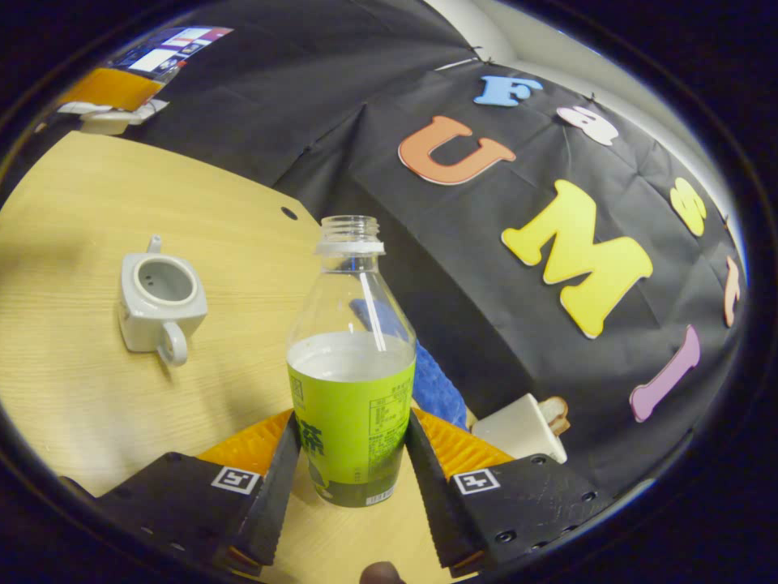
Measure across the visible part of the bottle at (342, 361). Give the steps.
True size: about 5.3 cm
Edge pixels: (288, 361), (414, 361)
Size in the image = 414 - 288 = 126 px
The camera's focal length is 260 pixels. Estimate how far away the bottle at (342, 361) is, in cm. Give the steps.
Distance from the camera = focal length * true size / size in the image = 260 * 5.3 / 126 = 10.9 cm
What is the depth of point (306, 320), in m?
0.109
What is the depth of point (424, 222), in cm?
65.1
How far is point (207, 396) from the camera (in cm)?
18.5
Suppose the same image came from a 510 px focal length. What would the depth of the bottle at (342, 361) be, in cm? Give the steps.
Distance from the camera = focal length * true size / size in the image = 510 * 5.3 / 126 = 21.5 cm
